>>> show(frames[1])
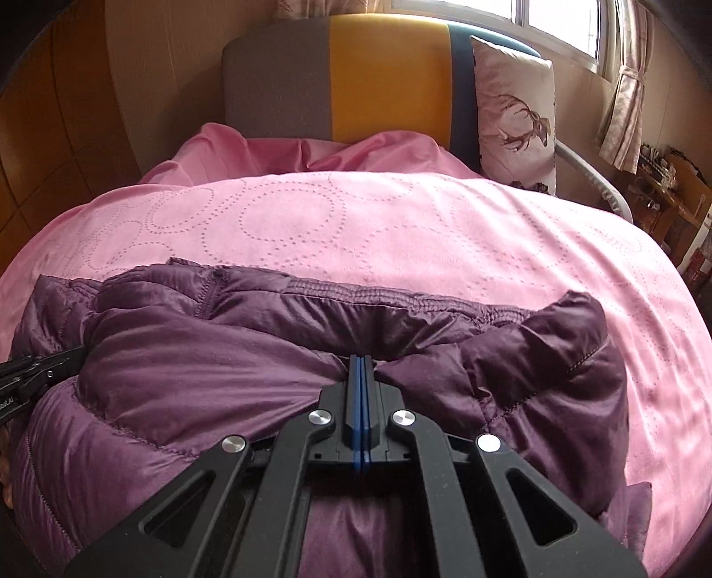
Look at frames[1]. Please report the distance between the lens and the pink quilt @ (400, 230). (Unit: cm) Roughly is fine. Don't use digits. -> twenty-five centimetres
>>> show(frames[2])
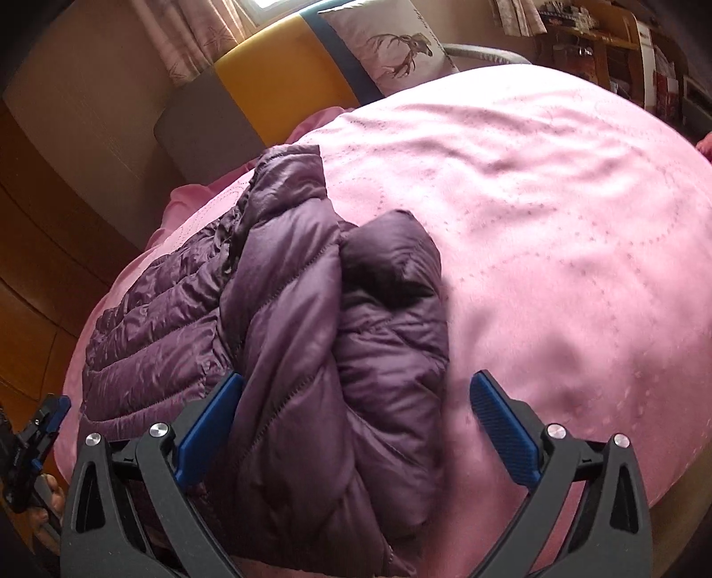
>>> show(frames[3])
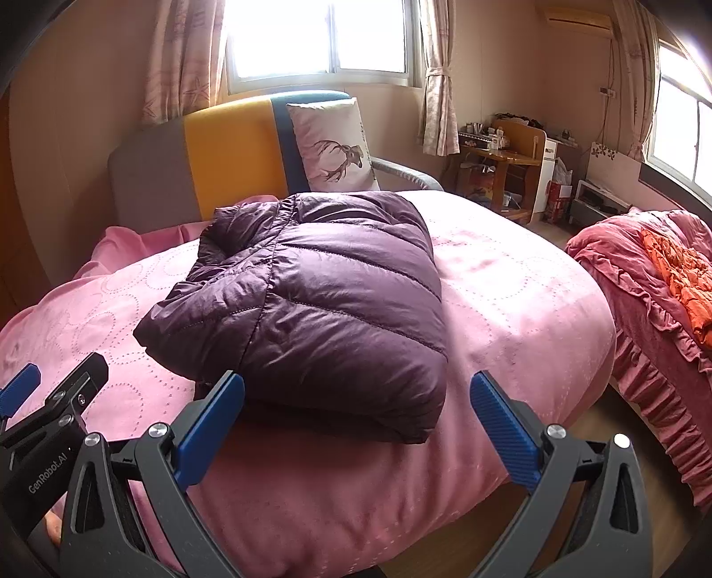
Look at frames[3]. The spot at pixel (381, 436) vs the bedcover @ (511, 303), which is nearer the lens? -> the spot at pixel (381, 436)
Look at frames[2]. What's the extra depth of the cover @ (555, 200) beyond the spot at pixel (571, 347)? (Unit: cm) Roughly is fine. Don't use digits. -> six centimetres
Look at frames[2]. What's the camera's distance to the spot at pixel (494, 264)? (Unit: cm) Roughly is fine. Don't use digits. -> sixteen centimetres
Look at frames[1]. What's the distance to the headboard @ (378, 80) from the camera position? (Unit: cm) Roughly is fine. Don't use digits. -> sixty-six centimetres
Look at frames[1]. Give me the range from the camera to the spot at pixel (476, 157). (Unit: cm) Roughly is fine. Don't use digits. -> seventy-five centimetres
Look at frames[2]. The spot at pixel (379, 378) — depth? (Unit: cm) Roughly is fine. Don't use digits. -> eleven centimetres
